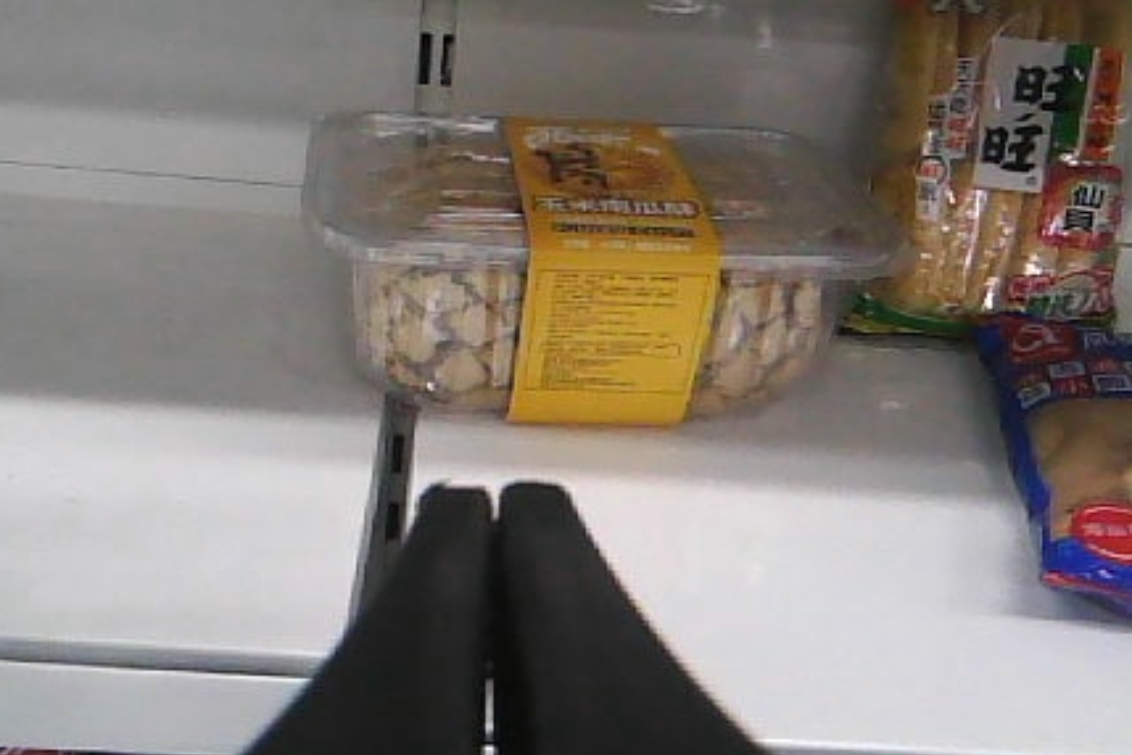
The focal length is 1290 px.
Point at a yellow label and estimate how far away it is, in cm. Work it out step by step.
Location: (626, 254)
Endpoints: (529, 271), (719, 271)
Size in the image = 719 − 529 = 190 px
Real size ≈ 7.3 cm
Distance = focal length × real size / size in the image = 1290 × 7.3 / 190 = 49.6 cm
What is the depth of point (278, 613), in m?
0.423
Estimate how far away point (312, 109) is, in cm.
69.7
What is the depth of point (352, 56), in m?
0.685
